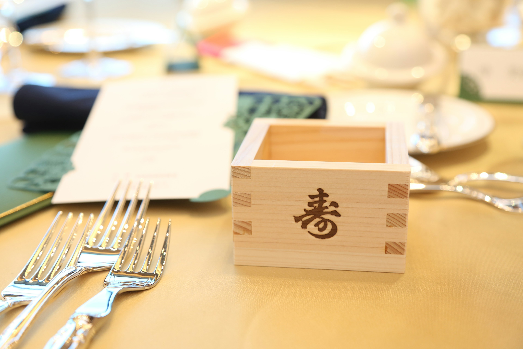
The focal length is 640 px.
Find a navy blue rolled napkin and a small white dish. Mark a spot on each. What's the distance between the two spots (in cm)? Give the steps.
Navy blue rolled napkin: at (81, 103), depth ≈ 45.9 cm
Small white dish: at (405, 111), depth ≈ 48.9 cm
Offset in the image plane ≈ 24.1 cm
Depth offset = 48.9 - 45.9 = 3.0 cm
Straight-line distance = sqrt(offset in the image plane^2 + depth offset^2) = sqrt(24.1^2 + 3.0^2) = 24.3 cm
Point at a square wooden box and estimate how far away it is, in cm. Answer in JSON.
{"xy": [320, 195], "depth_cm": 31.2}
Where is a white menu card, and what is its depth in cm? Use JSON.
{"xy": [156, 138], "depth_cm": 41.8}
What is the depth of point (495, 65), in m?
0.525
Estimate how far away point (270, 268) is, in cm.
32.4
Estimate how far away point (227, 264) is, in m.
0.329
